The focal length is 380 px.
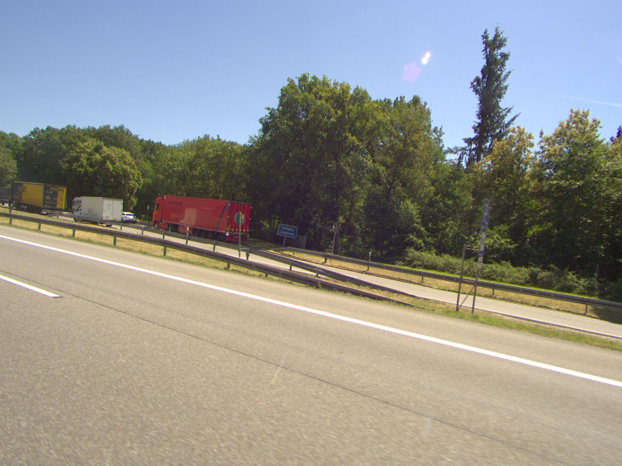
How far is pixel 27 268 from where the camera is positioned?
973 cm

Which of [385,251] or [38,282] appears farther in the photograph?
[385,251]

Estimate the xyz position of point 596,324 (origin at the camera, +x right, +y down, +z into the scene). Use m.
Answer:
(10.75, 3.29, 13.80)

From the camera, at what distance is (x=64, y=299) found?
674cm

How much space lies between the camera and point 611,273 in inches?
1156

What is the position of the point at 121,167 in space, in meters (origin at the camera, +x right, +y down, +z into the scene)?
(-36.06, -11.93, 75.42)

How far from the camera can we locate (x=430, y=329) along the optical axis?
8129 mm

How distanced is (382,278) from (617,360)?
15.6m

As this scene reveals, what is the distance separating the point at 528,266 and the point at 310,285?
25.1m

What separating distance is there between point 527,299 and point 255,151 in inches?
1389

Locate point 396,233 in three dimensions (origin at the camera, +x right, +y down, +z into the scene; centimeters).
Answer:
(862, 12, 3825)

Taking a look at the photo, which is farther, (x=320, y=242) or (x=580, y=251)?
(x=320, y=242)

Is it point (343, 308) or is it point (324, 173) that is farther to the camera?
point (324, 173)

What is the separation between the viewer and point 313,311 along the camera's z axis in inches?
350

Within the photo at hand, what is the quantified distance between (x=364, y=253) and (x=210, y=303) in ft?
112

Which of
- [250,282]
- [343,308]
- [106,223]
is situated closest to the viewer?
[343,308]

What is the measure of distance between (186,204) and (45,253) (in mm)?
28460

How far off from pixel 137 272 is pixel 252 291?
3.57 m

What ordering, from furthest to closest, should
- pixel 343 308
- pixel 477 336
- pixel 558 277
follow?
1. pixel 558 277
2. pixel 343 308
3. pixel 477 336

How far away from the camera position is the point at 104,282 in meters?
8.99

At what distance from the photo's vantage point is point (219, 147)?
158 ft

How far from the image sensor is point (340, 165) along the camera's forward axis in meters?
37.7

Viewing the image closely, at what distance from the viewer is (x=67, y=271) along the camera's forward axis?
9.95 metres
